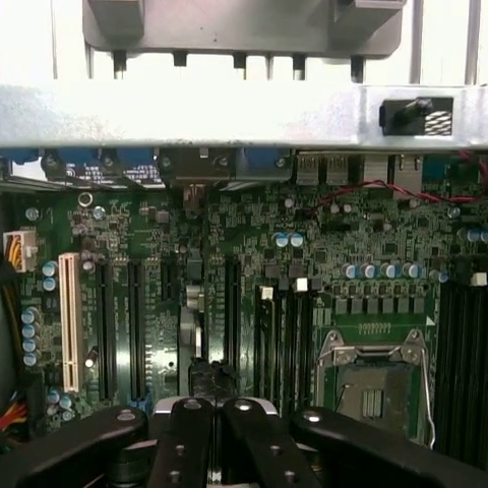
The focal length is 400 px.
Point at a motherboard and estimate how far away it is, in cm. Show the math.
Position in the image: (310, 282)
Opposite edges: (21, 301), (487, 301)
Size in the image = 487 − 21 = 466 px
True size ≈ 30.4 cm
Depth = focal length × true size / size in the image = 400 × 30.4 / 466 = 26.1 cm
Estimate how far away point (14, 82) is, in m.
0.098
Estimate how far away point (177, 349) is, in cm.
26.1
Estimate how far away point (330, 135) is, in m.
0.103
